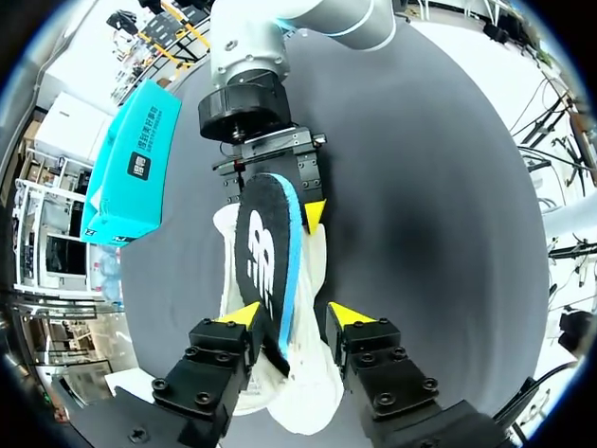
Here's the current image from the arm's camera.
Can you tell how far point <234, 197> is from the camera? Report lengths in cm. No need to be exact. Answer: 22 cm
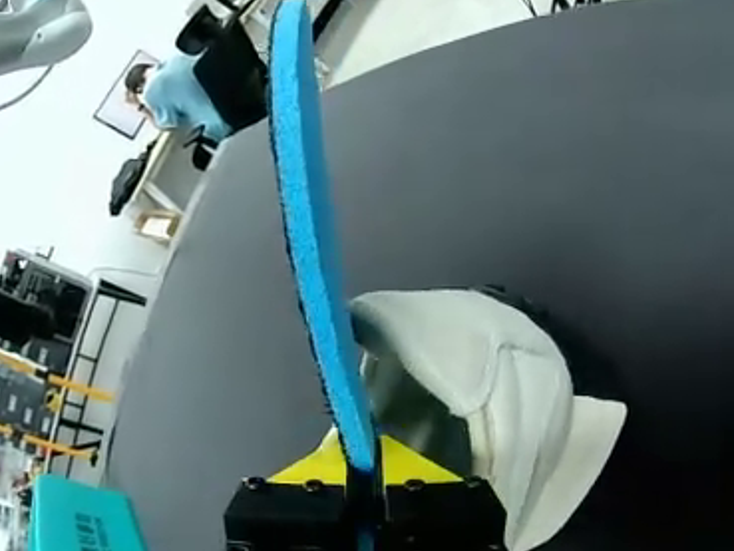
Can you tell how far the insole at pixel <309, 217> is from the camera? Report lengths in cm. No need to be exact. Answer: 7 cm
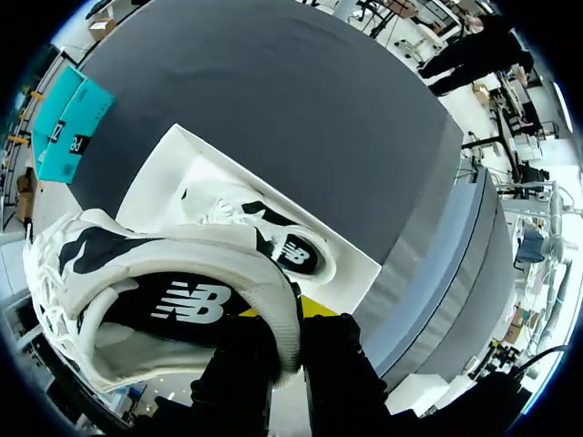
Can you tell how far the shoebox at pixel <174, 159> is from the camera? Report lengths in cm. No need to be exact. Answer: 27 cm
